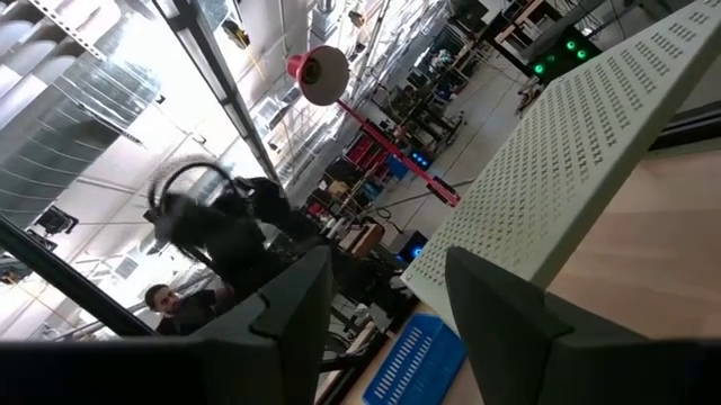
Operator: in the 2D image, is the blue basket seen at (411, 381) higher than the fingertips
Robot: no
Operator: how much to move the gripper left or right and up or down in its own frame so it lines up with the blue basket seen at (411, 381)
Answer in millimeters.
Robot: right by 56 mm / down by 322 mm
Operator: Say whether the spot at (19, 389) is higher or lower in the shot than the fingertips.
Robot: lower
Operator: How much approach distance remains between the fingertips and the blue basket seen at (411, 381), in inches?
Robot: 10 in
